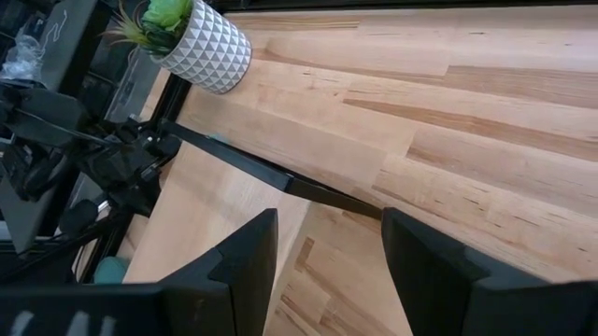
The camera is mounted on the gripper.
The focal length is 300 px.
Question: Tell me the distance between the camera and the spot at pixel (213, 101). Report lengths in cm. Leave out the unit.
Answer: 60.9

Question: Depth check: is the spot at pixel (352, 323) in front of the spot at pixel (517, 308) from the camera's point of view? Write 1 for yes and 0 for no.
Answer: 0

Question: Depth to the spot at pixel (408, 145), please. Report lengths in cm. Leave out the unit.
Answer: 34.4

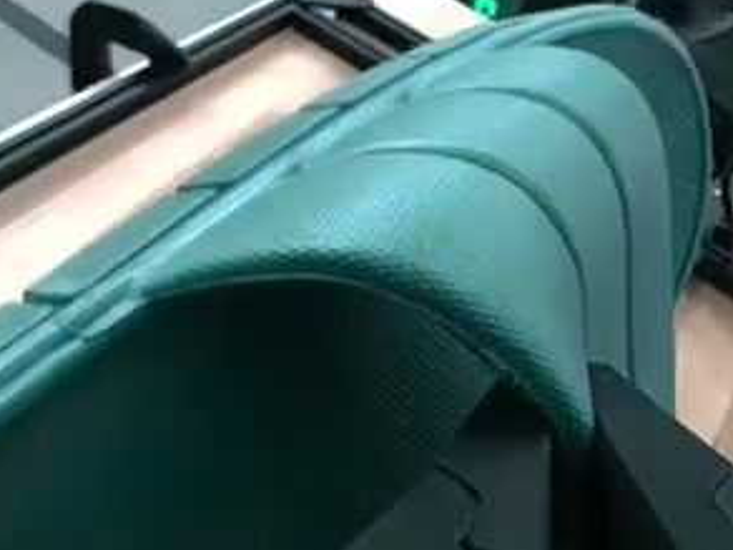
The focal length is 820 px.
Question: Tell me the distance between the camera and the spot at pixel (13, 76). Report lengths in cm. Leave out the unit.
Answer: 205.3

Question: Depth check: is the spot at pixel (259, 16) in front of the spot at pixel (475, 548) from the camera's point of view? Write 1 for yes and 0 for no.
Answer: 0

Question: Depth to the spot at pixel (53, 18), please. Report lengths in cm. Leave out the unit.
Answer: 222.7

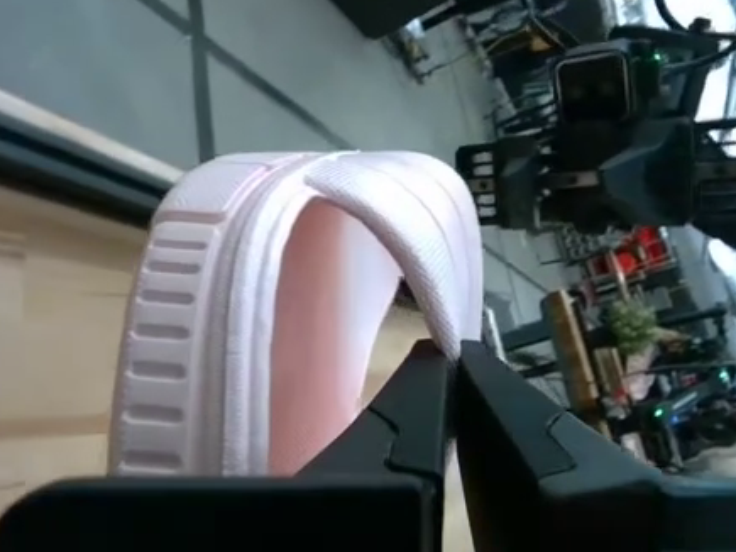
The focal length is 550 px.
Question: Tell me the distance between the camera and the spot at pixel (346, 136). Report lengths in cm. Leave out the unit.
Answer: 296.9

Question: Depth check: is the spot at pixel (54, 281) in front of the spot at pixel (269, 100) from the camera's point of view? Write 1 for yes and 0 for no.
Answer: 1

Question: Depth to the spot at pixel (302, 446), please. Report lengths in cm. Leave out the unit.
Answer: 12.7

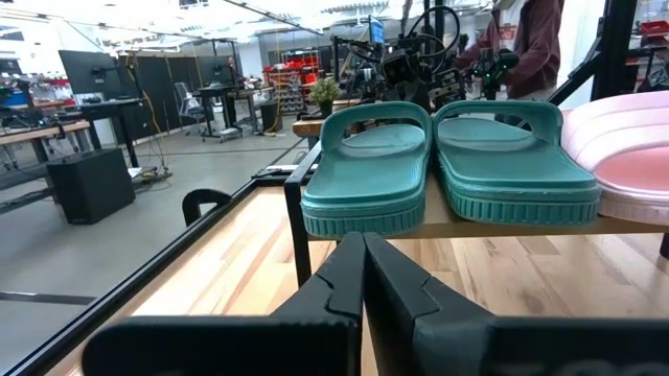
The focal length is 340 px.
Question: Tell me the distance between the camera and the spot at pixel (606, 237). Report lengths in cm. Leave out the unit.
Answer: 47.0

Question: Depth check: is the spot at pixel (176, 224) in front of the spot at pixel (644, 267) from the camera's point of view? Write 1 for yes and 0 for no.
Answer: 0

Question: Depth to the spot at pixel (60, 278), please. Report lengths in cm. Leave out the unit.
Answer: 234.8

